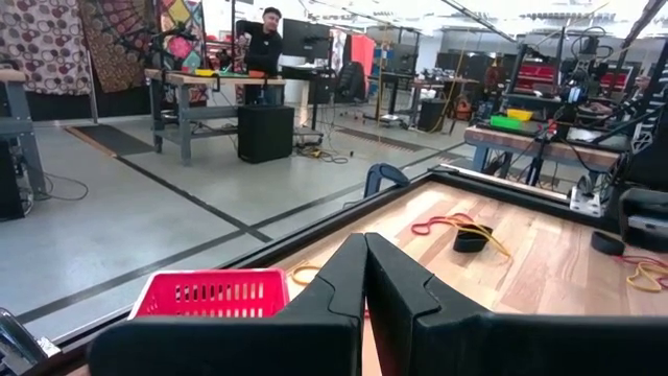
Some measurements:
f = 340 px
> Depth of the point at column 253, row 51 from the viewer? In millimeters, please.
3353 millimeters.
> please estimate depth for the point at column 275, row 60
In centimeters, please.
Estimated at 345.2 centimeters.
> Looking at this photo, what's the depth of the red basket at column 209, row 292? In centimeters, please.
The red basket at column 209, row 292 sits about 29.0 centimeters away.
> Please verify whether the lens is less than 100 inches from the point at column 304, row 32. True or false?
false
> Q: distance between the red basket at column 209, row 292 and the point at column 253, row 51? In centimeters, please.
347.5 centimeters or so.
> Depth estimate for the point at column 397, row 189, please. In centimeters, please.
I'd say 67.5 centimeters.
